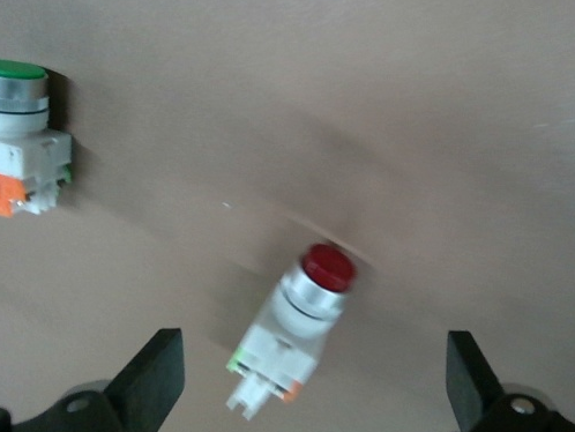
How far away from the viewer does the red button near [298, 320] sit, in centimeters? approx. 18.7 cm
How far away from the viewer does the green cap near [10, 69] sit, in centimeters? approx. 18.4 cm
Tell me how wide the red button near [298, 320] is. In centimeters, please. approx. 3.2 cm
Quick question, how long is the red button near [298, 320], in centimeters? approx. 8.6 cm
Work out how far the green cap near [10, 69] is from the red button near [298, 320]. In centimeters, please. approx. 15.9 cm
